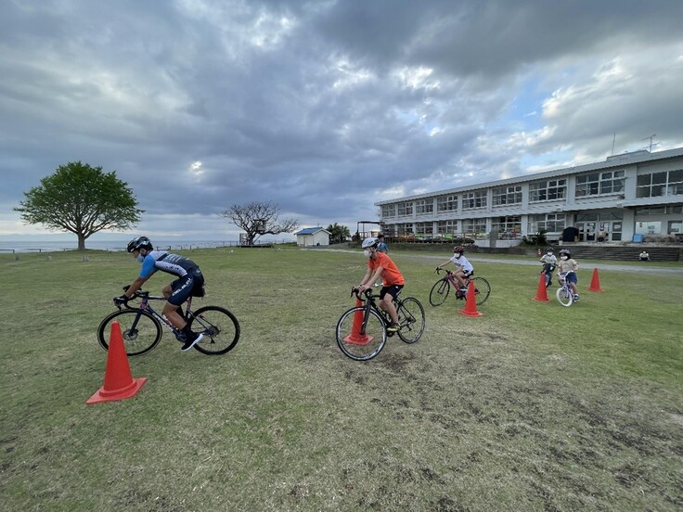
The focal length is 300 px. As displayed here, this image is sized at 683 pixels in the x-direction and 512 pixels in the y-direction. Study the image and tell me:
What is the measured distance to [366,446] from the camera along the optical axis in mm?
2619

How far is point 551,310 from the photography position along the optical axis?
7.46 meters

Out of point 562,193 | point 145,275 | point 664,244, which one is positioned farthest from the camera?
point 562,193

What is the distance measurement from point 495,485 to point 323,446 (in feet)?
4.39

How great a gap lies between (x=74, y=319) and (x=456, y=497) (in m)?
8.08

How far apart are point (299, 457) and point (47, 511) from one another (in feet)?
5.48

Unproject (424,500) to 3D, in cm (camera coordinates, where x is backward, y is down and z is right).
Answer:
(-209, 168, 57)

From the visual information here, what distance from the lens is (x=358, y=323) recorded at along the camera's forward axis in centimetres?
486

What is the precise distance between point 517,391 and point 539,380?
1.75 feet

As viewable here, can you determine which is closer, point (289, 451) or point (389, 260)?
point (289, 451)

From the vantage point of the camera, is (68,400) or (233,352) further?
(233,352)

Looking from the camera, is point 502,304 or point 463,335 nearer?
point 463,335

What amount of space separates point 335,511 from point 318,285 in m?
9.50

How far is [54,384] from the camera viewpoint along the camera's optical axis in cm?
374

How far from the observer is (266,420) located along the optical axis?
3.00m

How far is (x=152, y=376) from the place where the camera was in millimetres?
3967

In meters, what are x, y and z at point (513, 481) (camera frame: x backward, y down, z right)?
(-2.25, 1.67, 1.27)

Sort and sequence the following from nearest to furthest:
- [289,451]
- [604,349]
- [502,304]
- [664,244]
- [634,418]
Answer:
[289,451], [634,418], [604,349], [502,304], [664,244]

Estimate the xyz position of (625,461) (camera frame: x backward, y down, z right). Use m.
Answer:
(-2.46, 1.67, 2.30)

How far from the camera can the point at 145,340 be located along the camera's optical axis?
5074 millimetres

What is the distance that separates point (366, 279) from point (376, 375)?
133cm

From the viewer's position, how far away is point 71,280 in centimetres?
1274

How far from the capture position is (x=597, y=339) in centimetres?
535
